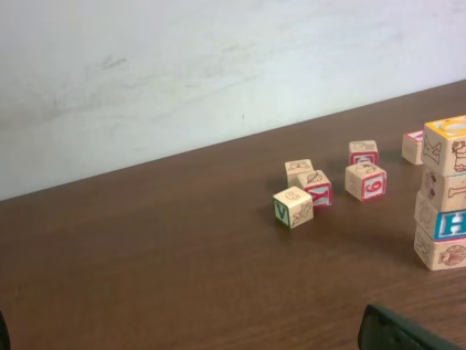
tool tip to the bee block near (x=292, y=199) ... 12.1 in
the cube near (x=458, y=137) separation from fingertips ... 9.5 in
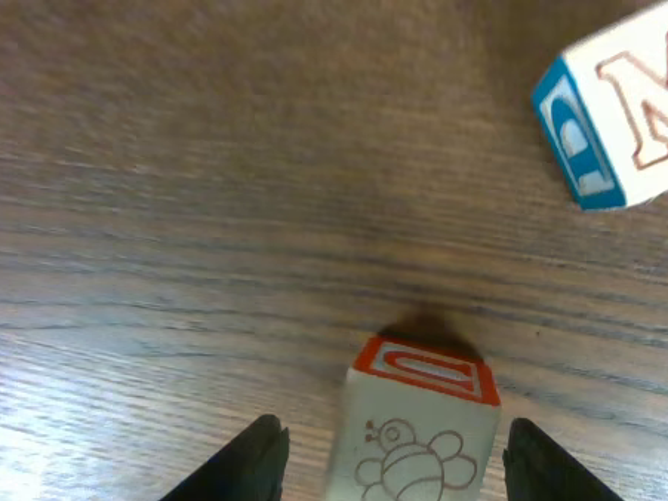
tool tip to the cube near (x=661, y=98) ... 3.2 in
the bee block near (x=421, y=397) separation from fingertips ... 0.4 in
